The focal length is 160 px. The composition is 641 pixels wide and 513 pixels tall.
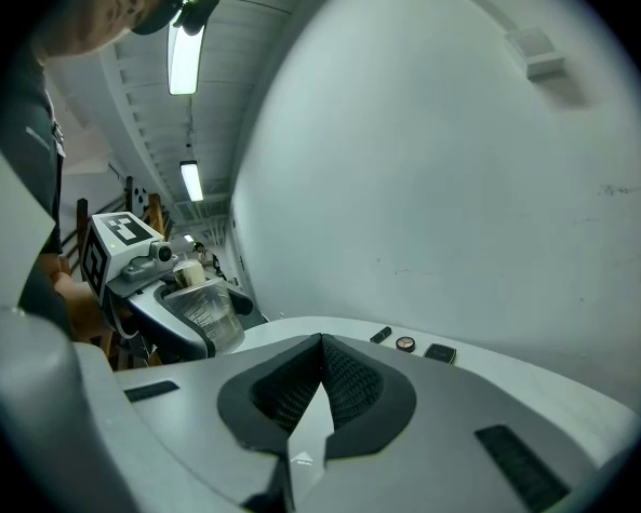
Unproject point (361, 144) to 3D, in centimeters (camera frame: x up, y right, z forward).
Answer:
(33.1, 11.9, 41.7)

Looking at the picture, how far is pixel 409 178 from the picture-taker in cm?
34.3

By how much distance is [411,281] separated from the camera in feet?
1.323

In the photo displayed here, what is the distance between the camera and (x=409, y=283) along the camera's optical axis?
410 millimetres

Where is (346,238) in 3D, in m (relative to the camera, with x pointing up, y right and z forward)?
(0.065, 0.092, 0.571)

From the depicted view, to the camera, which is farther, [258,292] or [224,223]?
[224,223]

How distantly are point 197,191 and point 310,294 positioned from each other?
2.387 metres

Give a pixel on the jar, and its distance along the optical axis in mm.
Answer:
(208, 310), 129 mm

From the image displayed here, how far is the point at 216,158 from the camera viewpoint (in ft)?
6.184

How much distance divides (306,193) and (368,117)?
16.07 inches

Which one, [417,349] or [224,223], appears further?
[224,223]

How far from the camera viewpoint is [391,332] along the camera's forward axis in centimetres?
44.0

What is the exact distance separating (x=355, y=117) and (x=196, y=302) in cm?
58.2

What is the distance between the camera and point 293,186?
788 millimetres

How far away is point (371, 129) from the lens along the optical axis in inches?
14.82

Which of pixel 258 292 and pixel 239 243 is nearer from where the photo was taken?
pixel 258 292

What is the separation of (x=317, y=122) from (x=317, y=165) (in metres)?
0.175

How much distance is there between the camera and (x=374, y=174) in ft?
1.366
